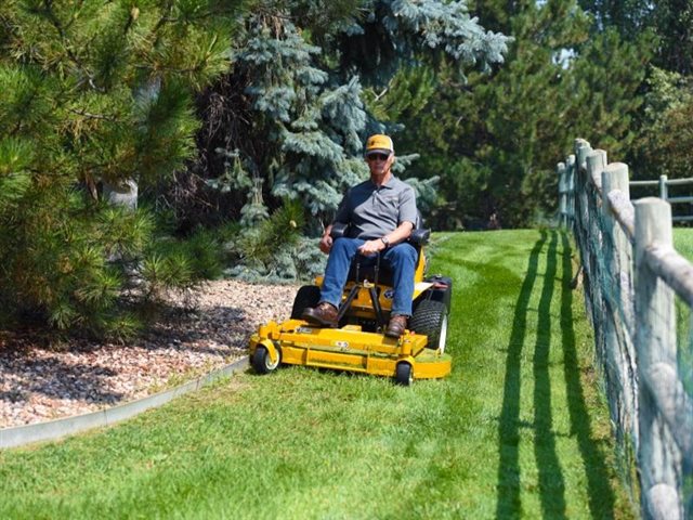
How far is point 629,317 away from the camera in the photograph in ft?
14.4

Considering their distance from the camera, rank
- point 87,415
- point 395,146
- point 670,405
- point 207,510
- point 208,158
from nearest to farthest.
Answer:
point 670,405
point 207,510
point 87,415
point 208,158
point 395,146

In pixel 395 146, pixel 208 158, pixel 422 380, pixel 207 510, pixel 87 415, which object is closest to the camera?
pixel 207 510

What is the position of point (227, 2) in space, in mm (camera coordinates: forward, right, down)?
(5824, -686, -1488)

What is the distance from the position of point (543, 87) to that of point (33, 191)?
19474 mm

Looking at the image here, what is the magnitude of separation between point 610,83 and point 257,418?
22151 mm

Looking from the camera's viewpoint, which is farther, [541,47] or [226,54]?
[541,47]

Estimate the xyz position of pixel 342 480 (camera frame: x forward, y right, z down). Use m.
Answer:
(4.49, -0.02, 0.98)

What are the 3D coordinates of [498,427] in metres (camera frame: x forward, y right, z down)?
(5.32, 0.80, 0.89)

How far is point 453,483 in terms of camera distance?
14.6ft

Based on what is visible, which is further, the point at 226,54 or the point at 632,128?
the point at 632,128

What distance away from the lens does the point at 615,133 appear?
25.6 metres

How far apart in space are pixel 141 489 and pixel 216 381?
1999 millimetres

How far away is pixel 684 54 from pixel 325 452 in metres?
29.6

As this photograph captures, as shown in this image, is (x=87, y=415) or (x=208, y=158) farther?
(x=208, y=158)

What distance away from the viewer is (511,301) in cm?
947

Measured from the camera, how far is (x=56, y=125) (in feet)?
17.5

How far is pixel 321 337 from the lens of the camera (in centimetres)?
649

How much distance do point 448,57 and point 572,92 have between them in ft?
47.0

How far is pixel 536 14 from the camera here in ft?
80.8

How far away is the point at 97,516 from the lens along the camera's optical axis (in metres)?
4.11

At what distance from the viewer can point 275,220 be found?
6977 millimetres

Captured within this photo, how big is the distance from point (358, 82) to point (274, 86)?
38.2 inches
